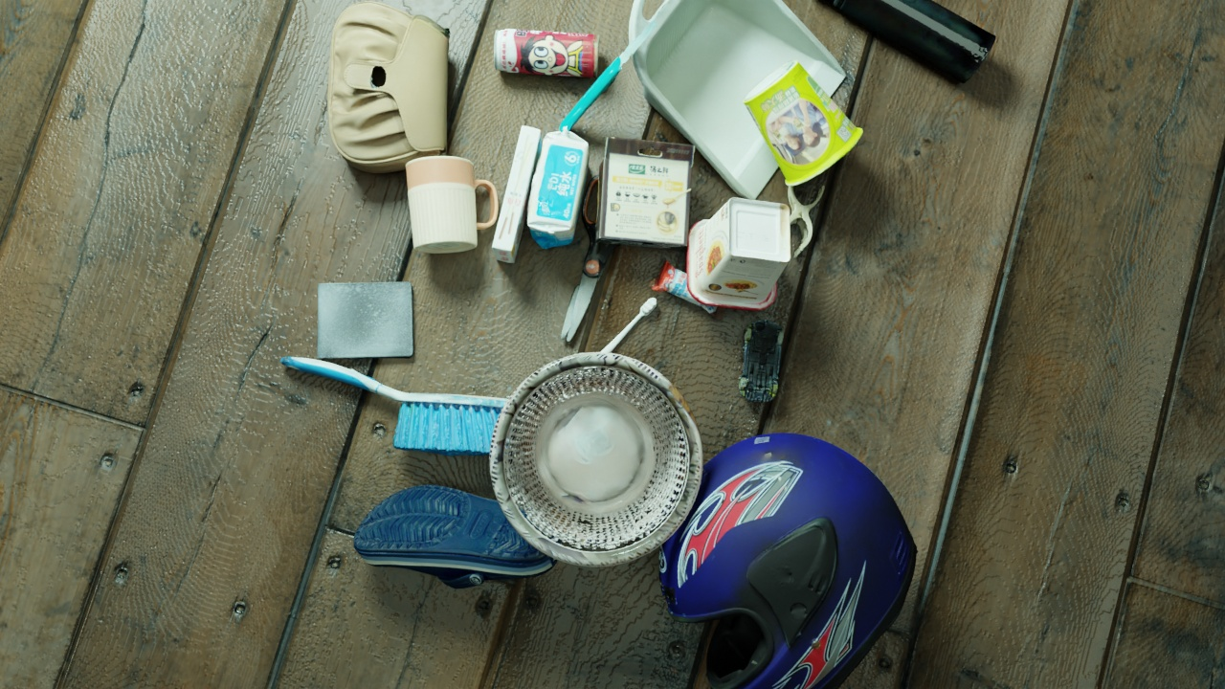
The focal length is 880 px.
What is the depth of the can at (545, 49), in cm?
113.0
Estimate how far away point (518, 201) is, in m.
1.08
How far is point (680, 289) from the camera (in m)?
1.11
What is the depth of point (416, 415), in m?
1.06
